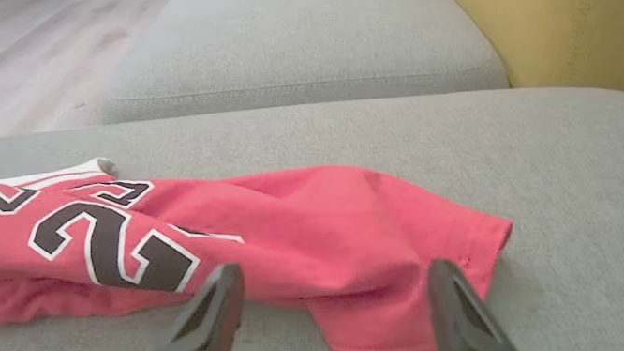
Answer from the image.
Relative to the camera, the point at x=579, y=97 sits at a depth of 44.1 cm.
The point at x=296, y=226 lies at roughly 22.3 cm from the camera.
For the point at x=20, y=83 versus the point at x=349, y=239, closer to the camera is the point at x=349, y=239.
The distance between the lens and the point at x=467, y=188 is 30.9 cm.
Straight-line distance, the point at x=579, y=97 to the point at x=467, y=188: 21.6 cm.
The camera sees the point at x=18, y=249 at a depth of 21.3 cm.
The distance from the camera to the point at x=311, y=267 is 20.6 cm.
